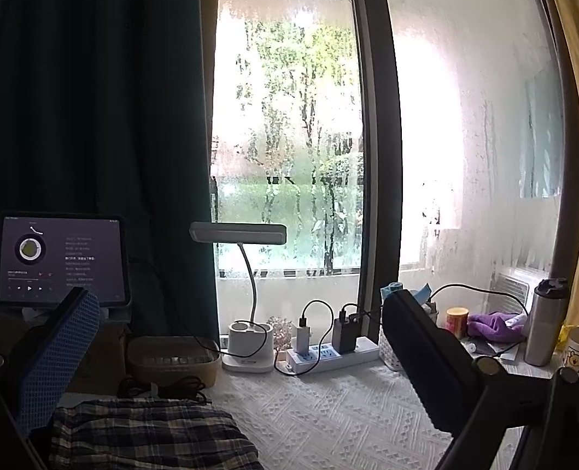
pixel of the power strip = 332,354
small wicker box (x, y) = 173,362
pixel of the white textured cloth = 354,436
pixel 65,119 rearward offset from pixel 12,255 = 68 millimeters
